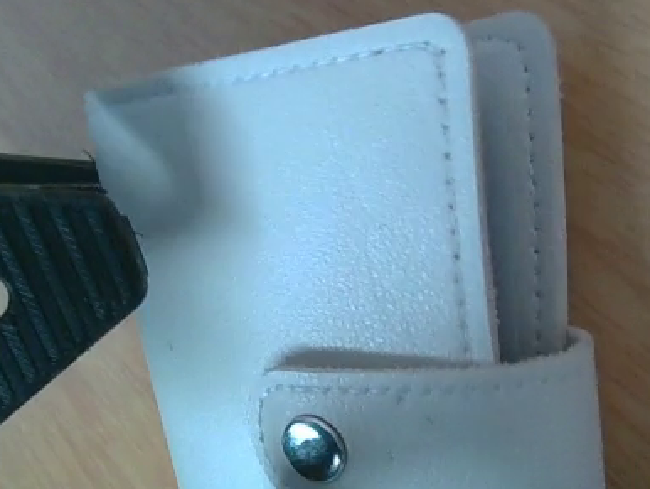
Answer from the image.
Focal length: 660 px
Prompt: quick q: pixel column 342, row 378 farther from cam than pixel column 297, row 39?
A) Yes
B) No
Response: B

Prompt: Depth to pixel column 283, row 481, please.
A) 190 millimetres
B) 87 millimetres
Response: B

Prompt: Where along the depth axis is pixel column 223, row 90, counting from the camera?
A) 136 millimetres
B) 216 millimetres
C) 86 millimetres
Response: C

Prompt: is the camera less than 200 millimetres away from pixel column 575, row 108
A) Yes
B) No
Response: A

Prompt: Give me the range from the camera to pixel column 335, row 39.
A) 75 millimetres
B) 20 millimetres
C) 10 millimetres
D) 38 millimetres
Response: A

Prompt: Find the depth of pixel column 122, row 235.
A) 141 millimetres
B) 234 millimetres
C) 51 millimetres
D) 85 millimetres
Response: D

